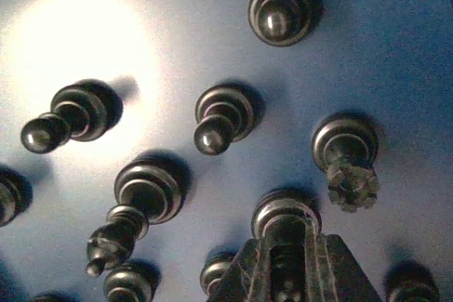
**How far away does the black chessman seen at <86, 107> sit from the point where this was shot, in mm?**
Roughly 102mm

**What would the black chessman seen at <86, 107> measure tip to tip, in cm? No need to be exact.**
Roughly 3cm

